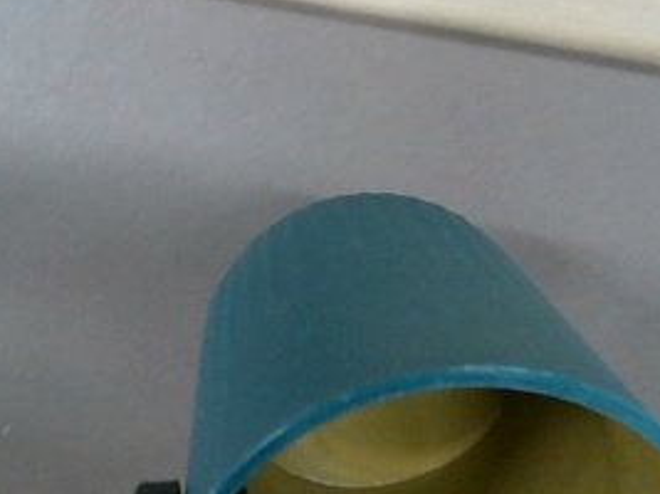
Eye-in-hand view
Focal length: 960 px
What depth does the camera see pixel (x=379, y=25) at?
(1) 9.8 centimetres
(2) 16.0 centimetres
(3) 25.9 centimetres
(3) 25.9 centimetres
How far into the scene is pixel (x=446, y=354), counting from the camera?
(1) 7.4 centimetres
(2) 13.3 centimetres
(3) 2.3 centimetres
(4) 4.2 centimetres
(2) 13.3 centimetres
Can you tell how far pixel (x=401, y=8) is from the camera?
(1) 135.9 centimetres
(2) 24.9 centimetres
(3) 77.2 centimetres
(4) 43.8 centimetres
(2) 24.9 centimetres
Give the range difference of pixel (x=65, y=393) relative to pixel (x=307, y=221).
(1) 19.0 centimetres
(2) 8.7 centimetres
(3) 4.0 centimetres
(2) 8.7 centimetres
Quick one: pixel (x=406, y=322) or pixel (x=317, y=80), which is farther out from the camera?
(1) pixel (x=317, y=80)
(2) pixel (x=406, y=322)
(1) pixel (x=317, y=80)
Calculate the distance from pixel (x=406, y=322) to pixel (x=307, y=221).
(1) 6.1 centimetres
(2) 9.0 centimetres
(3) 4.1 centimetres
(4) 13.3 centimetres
(1) 6.1 centimetres
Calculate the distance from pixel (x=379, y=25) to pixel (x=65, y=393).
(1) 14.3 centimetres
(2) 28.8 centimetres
(1) 14.3 centimetres
